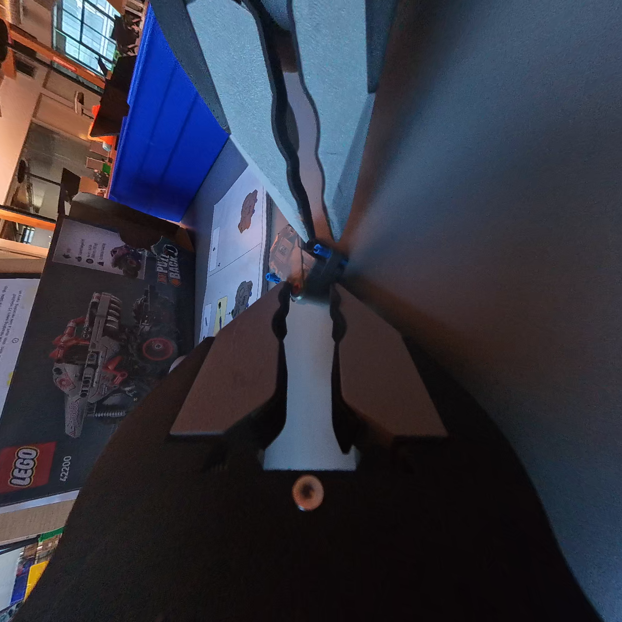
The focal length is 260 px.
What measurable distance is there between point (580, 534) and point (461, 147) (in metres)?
0.139

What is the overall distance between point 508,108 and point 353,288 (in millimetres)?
96

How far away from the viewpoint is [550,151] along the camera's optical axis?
90 millimetres

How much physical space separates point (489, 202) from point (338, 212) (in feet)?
0.208

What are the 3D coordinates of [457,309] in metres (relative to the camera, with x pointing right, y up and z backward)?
(0.059, 0.001, -0.104)

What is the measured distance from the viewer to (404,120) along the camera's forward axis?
137mm

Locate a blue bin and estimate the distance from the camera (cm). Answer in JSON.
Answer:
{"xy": [161, 118], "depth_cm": 30.0}

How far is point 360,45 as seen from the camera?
92mm

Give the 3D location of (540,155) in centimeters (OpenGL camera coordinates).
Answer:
(8.1, 5.5, -9.2)

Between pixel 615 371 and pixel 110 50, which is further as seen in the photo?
pixel 110 50

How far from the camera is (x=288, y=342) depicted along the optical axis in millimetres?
181

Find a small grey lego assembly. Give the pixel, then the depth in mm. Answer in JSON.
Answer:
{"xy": [285, 253], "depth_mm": 159}

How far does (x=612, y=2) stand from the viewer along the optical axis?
0.084 m

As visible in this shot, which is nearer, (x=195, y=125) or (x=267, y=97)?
(x=267, y=97)

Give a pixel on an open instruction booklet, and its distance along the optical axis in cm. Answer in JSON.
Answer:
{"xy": [235, 249], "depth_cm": 26.3}

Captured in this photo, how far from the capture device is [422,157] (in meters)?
0.126

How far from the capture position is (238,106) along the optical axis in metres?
0.111

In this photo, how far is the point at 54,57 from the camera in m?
4.261

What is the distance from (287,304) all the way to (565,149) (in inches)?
4.53

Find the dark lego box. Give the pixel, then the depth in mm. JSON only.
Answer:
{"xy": [101, 336], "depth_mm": 257}

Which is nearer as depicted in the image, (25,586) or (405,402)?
(405,402)
